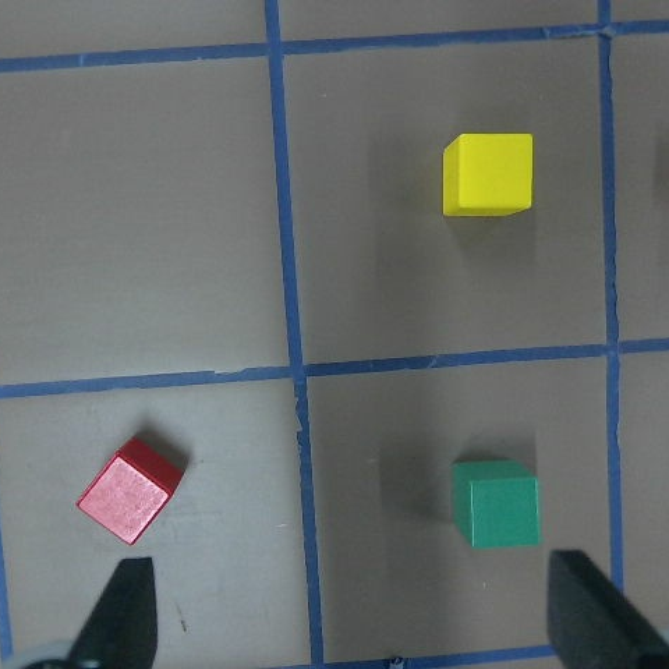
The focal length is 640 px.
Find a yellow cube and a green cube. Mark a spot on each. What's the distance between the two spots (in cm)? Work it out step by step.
Yellow cube: pixel (489, 166), depth ~ 44.6 cm
Green cube: pixel (495, 491), depth ~ 46.7 cm
Gap across the image ~ 23.0 cm
Depth gap = 46.7 - 44.6 = 2.1 cm
Straight-line distance = sqrt(gap across the image**2 + depth gap**2) = sqrt(23.0**2 + 2.1**2) = 23.1 cm
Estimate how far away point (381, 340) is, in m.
0.499
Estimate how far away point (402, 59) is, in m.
0.479
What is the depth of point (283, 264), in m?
0.492
